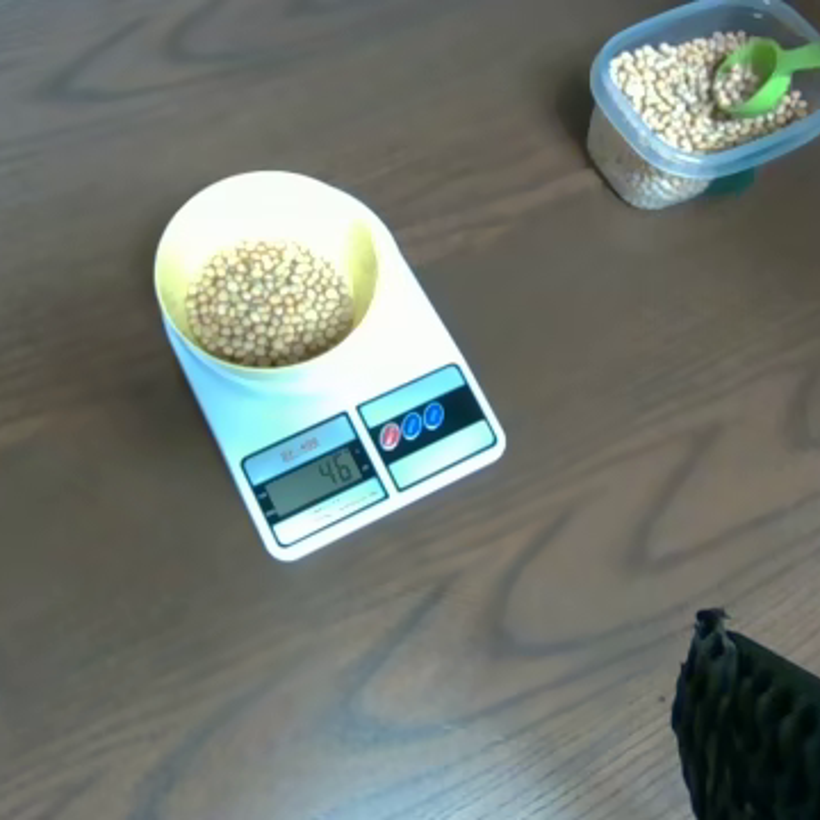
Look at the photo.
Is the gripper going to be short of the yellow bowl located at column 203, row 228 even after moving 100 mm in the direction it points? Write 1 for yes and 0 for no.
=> 1
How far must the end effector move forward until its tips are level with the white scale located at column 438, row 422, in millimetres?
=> 313 mm
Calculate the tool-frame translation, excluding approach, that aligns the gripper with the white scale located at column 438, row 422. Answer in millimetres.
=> 57 mm right / 123 mm down
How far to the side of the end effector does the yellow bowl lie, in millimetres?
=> 76 mm left
